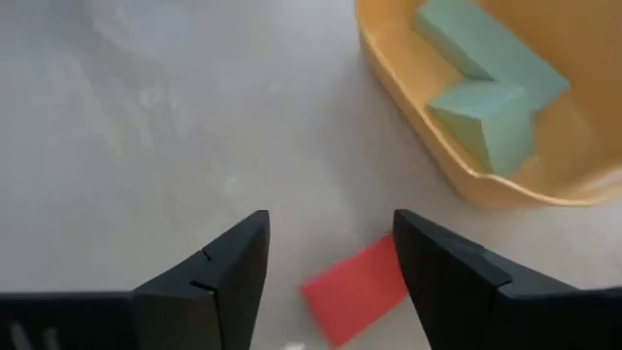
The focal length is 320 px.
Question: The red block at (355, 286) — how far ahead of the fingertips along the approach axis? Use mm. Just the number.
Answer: 22

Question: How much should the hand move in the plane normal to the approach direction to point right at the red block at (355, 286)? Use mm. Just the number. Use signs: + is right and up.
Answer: 11, -45

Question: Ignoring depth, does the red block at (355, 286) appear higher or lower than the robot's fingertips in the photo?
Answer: lower

